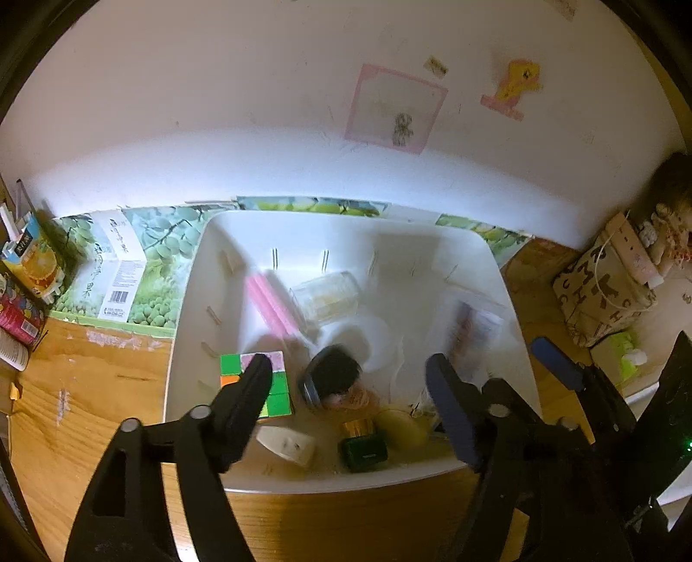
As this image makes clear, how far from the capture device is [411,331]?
300 mm

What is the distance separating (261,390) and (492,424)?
87mm

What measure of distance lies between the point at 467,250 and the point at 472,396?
0.255 meters

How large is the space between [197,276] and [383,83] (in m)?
0.221

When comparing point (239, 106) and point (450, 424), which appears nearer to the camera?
point (450, 424)

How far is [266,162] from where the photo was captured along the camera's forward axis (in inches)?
8.14

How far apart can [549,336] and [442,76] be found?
0.404 m

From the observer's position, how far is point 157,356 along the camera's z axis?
230 mm

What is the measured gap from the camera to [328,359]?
0.224m

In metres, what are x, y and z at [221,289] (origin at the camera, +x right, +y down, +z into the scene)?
(-0.137, 0.001, 0.269)

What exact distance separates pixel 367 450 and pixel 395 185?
0.240m

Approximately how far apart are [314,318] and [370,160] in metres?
0.173

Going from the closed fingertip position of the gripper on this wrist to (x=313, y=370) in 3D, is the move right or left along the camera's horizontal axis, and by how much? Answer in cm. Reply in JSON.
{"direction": "left", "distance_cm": 2.8}

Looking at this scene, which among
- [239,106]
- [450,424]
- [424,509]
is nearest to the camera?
[450,424]

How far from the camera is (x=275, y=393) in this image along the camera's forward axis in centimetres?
18.8

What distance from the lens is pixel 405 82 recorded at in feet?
0.500

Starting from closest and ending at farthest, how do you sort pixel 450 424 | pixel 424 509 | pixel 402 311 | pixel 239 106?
1. pixel 450 424
2. pixel 239 106
3. pixel 424 509
4. pixel 402 311

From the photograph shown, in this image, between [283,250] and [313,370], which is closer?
[313,370]

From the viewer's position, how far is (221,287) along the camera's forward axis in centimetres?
26.9

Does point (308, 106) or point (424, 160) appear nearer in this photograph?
point (308, 106)

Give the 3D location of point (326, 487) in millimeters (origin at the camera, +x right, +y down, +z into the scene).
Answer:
(-13, 130, 138)

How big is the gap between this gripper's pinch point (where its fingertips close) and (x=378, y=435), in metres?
0.119

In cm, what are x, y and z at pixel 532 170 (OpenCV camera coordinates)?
(20.0, -12.7, 21.3)

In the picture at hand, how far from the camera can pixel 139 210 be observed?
0.723 ft

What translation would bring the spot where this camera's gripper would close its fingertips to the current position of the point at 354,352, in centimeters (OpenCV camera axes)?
(0.8, 3.2, 14.3)

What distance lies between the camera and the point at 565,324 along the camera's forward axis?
35.6 cm

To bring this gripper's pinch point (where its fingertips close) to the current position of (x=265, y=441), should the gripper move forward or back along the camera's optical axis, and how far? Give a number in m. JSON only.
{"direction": "forward", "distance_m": 0.046}
